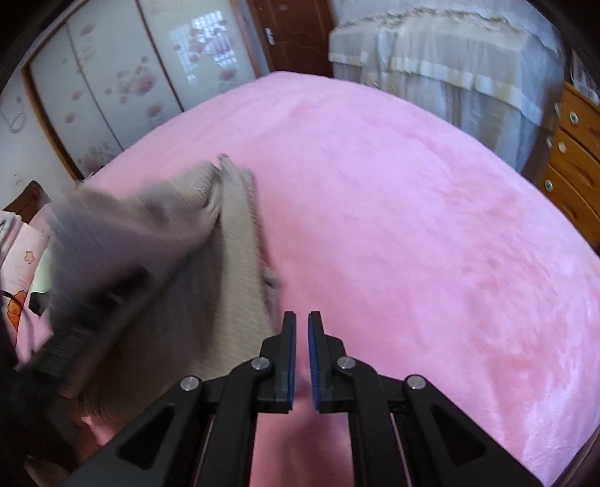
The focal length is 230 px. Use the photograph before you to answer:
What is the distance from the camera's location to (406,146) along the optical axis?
0.260 m

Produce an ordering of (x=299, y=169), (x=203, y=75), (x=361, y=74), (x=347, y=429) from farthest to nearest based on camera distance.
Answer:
(x=203, y=75), (x=361, y=74), (x=299, y=169), (x=347, y=429)

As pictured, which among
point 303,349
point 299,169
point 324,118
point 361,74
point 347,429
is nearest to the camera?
point 347,429

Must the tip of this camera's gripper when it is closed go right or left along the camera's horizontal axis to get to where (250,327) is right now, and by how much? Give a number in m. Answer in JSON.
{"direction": "left", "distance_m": 0.035}

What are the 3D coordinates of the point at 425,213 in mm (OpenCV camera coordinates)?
(117, -42, 190)

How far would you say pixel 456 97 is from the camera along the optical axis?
57.0 centimetres

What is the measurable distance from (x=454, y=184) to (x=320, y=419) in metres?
0.256

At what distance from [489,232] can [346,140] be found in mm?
226

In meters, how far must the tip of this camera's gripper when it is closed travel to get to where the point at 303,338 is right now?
0.027

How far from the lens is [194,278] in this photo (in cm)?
17.9

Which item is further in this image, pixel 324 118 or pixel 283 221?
pixel 324 118

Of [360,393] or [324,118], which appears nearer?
[360,393]

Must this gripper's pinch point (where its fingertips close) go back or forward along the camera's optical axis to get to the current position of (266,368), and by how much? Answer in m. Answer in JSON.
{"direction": "back", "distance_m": 0.055}

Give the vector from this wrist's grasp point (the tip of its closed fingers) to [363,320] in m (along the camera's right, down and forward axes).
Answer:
(0.042, 0.007, 0.022)

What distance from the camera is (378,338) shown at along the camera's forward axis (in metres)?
0.142

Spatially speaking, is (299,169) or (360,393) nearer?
(360,393)

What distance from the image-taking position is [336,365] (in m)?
0.076

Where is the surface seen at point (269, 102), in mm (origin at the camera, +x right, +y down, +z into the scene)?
(-89, -444, 543)

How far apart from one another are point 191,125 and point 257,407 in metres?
0.914

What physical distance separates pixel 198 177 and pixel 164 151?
499 mm

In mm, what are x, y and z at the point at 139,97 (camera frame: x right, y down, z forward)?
(-1359, -1354, 1206)

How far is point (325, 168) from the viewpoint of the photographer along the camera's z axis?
259 millimetres

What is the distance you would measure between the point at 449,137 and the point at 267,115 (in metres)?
0.397

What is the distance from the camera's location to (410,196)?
0.673ft

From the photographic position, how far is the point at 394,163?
9.47 inches

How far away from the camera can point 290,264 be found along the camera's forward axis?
19.2 centimetres

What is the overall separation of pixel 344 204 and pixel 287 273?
0.089 meters
